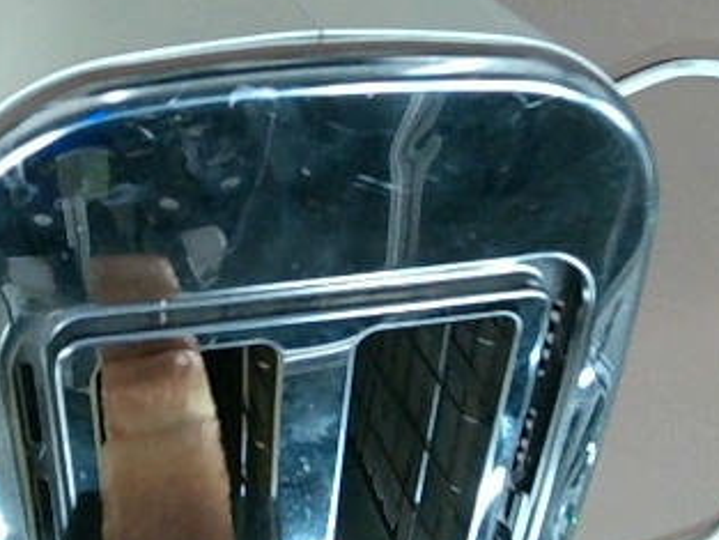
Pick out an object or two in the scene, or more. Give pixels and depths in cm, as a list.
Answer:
- cream chrome-topped toaster [283,336]: 17.6 cm

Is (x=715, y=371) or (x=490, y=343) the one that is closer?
(x=490, y=343)

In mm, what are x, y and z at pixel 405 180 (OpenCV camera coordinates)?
(8, -17, 166)

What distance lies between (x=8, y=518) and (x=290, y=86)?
0.110 meters

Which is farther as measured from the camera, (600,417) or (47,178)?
(600,417)

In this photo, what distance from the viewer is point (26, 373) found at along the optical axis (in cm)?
16.3

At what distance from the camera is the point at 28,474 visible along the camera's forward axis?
0.176 metres

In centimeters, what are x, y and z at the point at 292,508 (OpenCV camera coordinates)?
(-1.6, 5.4, 20.6)

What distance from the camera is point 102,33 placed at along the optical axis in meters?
0.154

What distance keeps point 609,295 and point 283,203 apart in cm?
8.2

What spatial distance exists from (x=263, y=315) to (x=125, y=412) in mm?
32

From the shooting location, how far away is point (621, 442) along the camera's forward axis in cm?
53.5

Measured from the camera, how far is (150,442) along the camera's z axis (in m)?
0.152

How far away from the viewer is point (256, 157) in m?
0.153

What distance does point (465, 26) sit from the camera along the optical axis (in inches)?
6.66

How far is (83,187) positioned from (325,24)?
52mm

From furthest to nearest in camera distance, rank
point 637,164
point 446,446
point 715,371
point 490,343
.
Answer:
1. point 715,371
2. point 446,446
3. point 490,343
4. point 637,164

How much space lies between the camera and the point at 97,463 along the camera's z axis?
0.588ft
